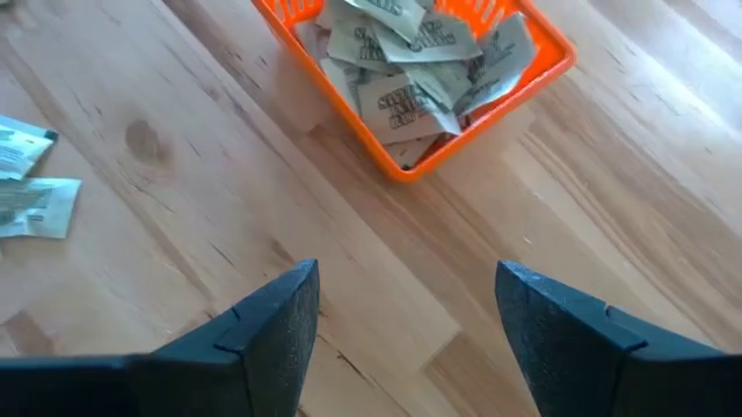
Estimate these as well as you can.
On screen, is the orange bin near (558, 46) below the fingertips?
No.
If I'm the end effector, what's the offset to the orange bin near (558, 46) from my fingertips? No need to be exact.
To get to the orange bin: 8 centimeters right, 7 centimeters up and 11 centimeters forward.
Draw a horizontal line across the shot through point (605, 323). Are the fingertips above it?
Yes.
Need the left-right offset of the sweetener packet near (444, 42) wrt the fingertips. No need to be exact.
It comes to 3 centimeters right.
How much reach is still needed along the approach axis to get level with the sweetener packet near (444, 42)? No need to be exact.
Approximately 14 centimeters.
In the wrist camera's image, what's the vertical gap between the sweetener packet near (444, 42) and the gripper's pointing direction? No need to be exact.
Just 7 centimeters up.
